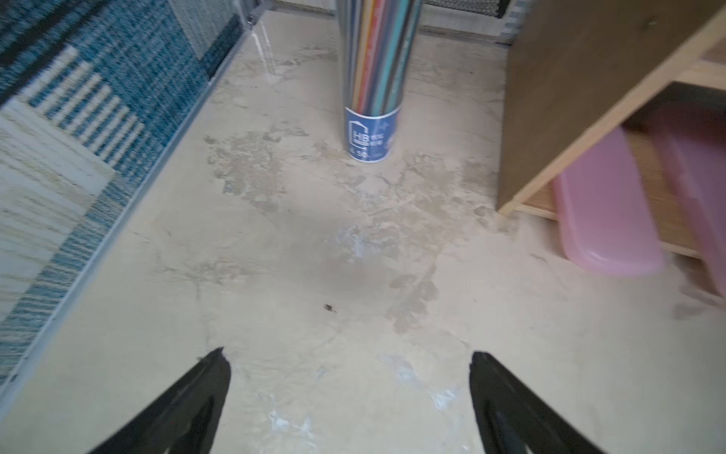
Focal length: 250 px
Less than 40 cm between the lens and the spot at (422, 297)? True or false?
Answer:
true
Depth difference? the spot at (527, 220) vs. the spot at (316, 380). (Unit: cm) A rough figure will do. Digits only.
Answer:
6
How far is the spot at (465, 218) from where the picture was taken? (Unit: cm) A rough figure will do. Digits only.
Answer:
28
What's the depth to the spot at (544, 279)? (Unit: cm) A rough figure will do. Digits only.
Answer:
26
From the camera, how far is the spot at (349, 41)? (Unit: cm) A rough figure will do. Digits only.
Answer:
20
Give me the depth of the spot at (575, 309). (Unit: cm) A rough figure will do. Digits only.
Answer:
24
